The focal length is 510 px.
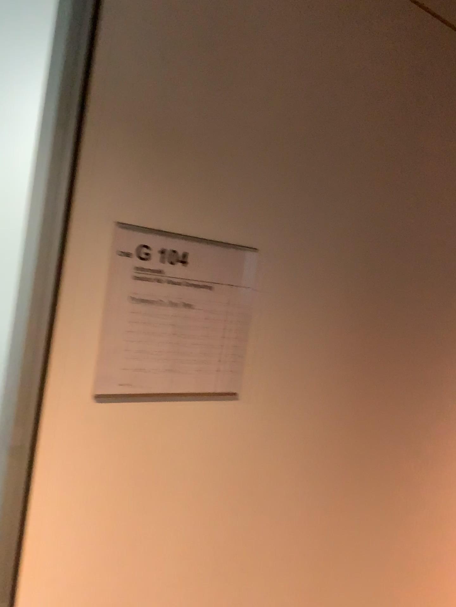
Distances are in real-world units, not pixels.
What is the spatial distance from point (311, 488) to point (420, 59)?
2.48 ft

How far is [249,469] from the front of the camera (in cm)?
77

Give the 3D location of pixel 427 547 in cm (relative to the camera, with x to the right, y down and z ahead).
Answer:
(42, 53, 106)

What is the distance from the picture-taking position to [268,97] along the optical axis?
0.70 metres

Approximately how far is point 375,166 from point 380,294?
8.6 inches

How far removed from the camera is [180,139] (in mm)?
641

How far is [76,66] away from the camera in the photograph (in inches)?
22.4

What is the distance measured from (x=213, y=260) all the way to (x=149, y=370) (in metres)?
0.17

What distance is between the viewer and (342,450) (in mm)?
876

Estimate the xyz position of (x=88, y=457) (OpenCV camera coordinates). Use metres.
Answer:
(-0.17, 0.20, 0.62)

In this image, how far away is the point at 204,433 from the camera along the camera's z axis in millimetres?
715

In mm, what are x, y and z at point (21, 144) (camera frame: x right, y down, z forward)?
(-256, -189, 628)

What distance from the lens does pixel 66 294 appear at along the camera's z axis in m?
0.59

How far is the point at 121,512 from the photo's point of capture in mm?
658

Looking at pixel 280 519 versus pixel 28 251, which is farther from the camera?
pixel 280 519

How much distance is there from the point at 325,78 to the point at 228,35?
0.58ft

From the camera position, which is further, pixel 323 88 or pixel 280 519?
pixel 280 519

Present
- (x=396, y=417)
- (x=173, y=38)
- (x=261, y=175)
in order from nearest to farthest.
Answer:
(x=173, y=38) → (x=261, y=175) → (x=396, y=417)

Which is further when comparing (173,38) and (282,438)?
(282,438)

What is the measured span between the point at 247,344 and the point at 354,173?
328mm

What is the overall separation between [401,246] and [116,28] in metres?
0.58

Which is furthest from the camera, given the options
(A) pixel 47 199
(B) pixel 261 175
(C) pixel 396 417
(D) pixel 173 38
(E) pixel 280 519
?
(C) pixel 396 417

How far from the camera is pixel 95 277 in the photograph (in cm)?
60
